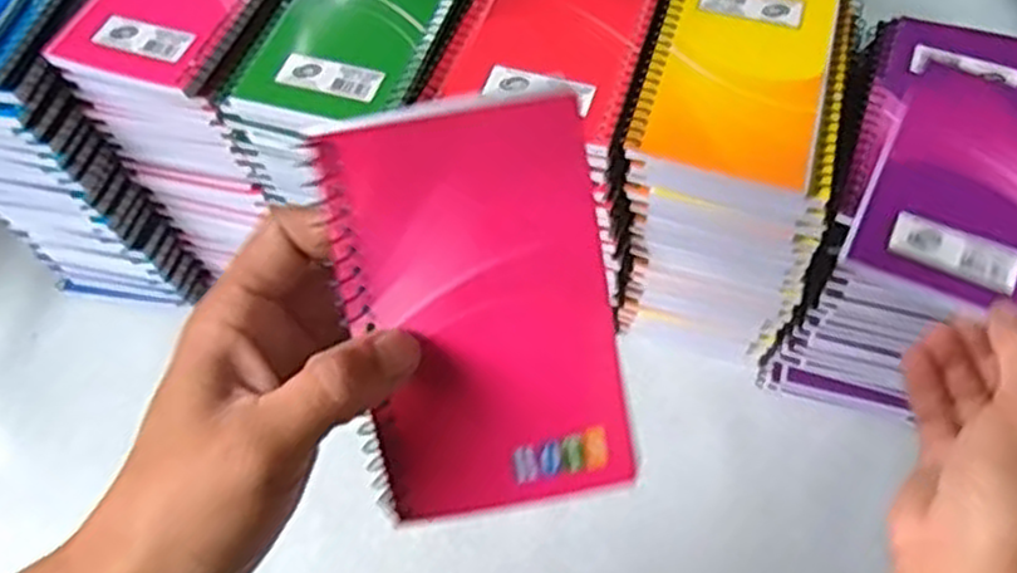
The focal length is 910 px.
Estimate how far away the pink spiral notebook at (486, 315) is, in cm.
28.1
